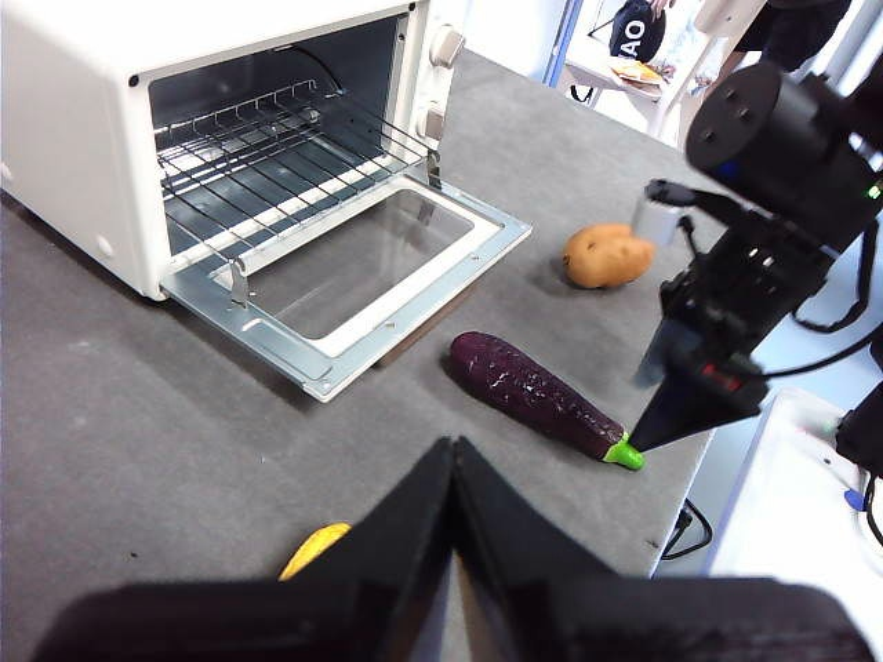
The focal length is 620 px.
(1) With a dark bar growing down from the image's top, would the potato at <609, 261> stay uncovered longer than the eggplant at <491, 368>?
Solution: No.
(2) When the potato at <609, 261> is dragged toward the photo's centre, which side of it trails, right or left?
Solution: Right.
